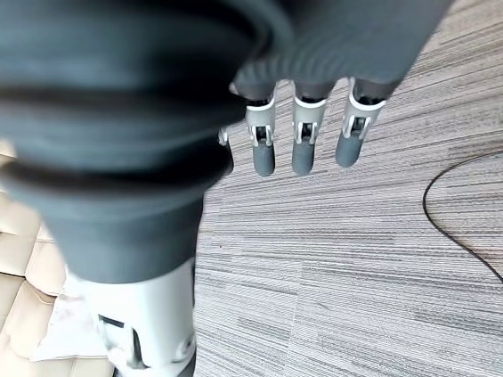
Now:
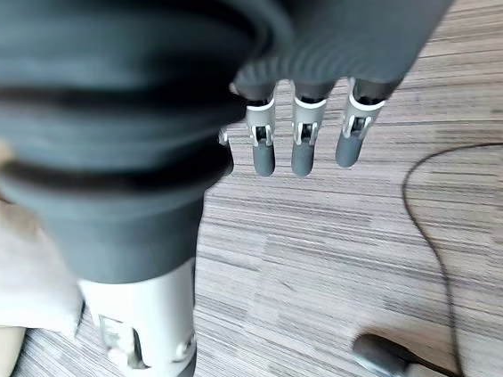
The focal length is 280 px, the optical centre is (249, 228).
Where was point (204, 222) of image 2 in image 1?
[247, 255]
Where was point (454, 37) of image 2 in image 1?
[455, 62]
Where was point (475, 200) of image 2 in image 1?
[495, 208]
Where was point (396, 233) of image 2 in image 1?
[420, 248]
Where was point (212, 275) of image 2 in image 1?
[258, 302]
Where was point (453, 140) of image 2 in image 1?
[466, 154]
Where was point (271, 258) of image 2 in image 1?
[307, 281]
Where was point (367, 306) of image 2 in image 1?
[399, 320]
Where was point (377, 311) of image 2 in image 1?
[408, 323]
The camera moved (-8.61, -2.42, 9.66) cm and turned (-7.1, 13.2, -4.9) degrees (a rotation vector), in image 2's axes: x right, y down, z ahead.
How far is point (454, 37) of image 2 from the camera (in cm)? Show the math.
Same point in image 1: (455, 62)
Lens distortion: small
With the camera's turn undone = (455, 62) rotated by (7.1, -13.2, 4.9) degrees = (393, 54)
Shift in x = 393 - 454 = -61 px
Pixels from centre = 393 - 249 = 144 px
Depth = (focal length * move right - pixels from centre * move ahead) / shift = (280 * (-8.61) - 144 * 9.66) / (-61) = (-2410.8 - 1391.04) / (-61) = -3801.84 / (-61) = 62.3 cm
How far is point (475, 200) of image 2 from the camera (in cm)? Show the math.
Same point in image 1: (495, 208)
Lens distortion: small
With the camera's turn undone = (495, 208) rotated by (7.1, -13.2, 4.9) degrees = (402, 194)
Shift in x = 402 - 475 = -73 px
Pixels from centre = 402 - 249 = 153 px
Depth = (focal length * move right - pixels from centre * move ahead) / shift = (280 * (-8.61) - 153 * 9.66) / (-73) = (-2410.8 - 1477.98) / (-73) = -3888.78 / (-73) = 53.3 cm
